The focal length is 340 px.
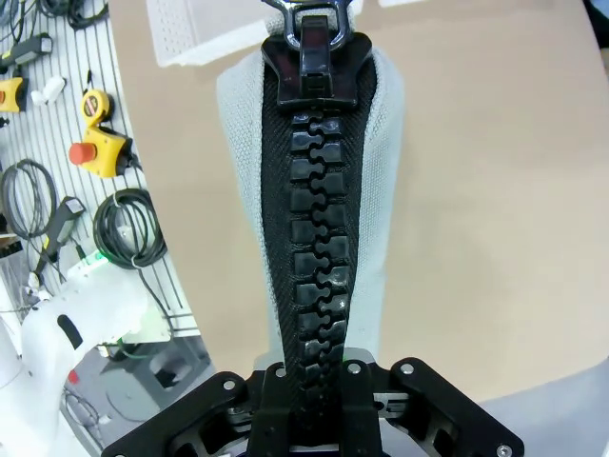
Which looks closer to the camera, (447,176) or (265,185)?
(265,185)

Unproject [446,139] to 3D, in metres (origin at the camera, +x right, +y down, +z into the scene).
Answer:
(0.148, -0.100, 0.333)

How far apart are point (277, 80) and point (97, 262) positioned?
0.61 m

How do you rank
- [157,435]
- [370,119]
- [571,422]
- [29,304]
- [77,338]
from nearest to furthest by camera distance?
[157,435]
[370,119]
[77,338]
[29,304]
[571,422]

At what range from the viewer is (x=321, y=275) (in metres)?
0.09

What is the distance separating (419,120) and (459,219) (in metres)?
0.12

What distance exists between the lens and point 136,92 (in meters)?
0.38

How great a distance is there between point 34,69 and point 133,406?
1.38 m

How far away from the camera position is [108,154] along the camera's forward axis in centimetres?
50.7

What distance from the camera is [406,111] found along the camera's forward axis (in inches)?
13.10

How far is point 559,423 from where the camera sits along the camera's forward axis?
1319 mm

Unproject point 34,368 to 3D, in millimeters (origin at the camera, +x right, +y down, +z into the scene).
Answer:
(-383, 189, 355)

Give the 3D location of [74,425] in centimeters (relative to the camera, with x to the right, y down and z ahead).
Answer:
(-195.8, 161.2, 214.9)

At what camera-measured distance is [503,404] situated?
137.2 cm

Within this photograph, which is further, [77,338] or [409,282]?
[77,338]

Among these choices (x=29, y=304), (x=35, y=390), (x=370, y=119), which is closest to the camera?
(x=370, y=119)

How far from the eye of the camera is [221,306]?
0.44m

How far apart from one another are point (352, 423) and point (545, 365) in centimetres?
46.1

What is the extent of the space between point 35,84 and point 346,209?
850mm

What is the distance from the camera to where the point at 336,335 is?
0.09 metres

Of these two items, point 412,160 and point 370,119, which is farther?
point 412,160

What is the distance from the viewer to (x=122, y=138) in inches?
20.43

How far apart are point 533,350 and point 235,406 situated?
444 mm
